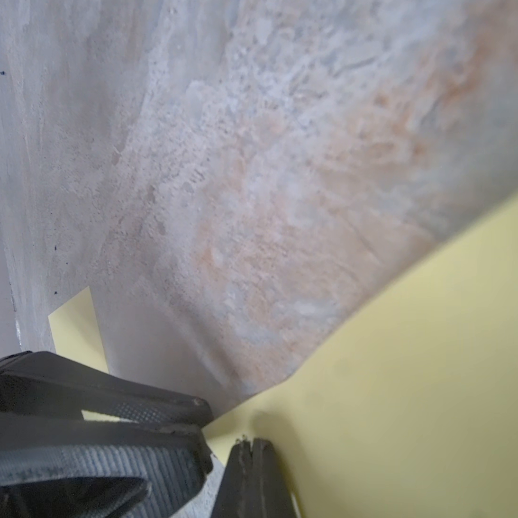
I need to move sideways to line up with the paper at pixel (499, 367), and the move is 40 millimeters to the right.
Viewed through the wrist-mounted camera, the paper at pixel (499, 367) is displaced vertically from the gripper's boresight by 52 millimeters up.
